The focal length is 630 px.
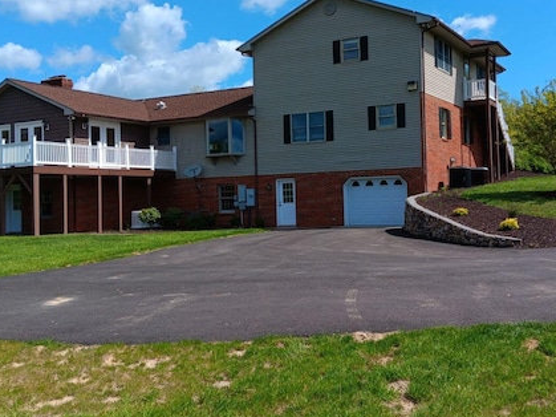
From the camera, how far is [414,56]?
23.7 meters

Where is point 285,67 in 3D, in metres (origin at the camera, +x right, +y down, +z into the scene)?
(0.34, -6.01, 26.48)

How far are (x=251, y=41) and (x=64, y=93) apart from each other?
31.0 feet

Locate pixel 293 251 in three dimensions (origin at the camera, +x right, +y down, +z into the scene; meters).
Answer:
(0.41, 1.07, 15.87)

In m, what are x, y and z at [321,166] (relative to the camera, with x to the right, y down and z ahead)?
(1.81, -1.73, 25.79)

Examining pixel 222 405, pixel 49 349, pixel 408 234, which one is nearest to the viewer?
pixel 222 405

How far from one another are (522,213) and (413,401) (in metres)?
14.2

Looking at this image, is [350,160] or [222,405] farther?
[350,160]

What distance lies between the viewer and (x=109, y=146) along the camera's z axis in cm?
2858

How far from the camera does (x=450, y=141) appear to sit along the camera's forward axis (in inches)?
1043

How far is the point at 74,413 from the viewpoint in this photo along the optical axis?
5.48 metres

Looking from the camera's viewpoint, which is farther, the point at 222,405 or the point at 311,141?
the point at 311,141

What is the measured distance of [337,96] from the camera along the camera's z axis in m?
25.3

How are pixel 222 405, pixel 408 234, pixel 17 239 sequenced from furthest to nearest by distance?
pixel 17 239
pixel 408 234
pixel 222 405

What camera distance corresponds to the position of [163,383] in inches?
237

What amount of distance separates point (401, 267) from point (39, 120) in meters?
21.8

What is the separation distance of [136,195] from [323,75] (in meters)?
10.8

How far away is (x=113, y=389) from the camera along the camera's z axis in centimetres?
598

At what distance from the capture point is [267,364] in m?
6.22

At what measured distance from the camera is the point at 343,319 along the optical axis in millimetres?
7651

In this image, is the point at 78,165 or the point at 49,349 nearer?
the point at 49,349

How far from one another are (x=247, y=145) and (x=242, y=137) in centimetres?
44

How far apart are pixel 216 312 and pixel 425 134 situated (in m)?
17.1
